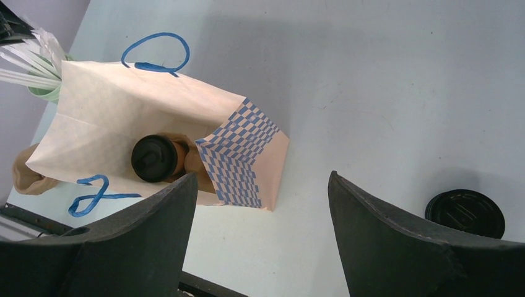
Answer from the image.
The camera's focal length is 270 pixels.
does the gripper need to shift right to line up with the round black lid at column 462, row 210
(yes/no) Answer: yes
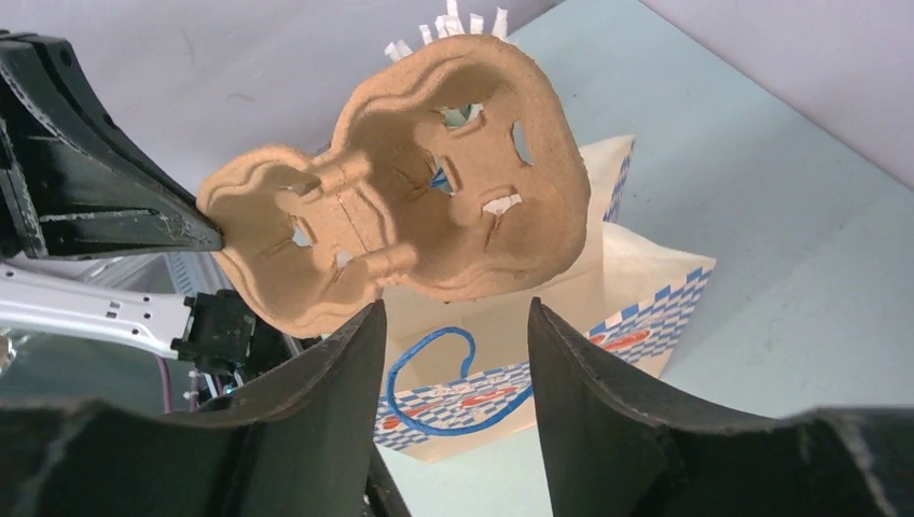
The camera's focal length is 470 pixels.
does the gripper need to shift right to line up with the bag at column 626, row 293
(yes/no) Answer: yes
